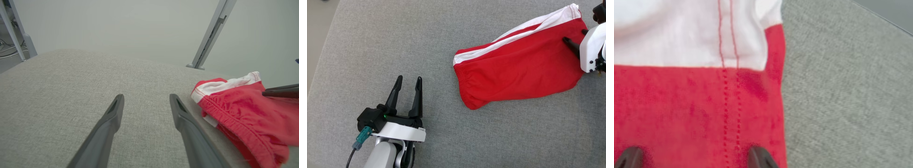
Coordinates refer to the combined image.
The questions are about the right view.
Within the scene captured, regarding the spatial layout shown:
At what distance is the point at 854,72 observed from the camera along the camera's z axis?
115 millimetres

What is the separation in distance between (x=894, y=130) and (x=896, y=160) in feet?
0.035

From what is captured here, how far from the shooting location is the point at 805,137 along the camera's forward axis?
0.320 feet

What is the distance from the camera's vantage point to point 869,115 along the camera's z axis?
0.108 meters

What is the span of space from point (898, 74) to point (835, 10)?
0.036 meters

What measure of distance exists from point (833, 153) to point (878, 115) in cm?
2.3

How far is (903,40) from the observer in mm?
130

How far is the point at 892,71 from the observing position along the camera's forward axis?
0.120m

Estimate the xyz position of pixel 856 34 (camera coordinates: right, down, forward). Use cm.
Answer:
(3.6, -1.9, 12.4)

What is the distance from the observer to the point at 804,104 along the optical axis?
10.3 centimetres

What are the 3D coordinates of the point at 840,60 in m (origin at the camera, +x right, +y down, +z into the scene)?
(0.028, -0.008, 0.116)

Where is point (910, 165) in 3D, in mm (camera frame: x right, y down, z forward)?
(49, 29, 103)

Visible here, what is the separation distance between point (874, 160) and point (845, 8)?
0.065m

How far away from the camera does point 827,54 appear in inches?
4.55

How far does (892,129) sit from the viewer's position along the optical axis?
0.352 feet

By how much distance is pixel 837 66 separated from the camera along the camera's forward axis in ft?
0.375
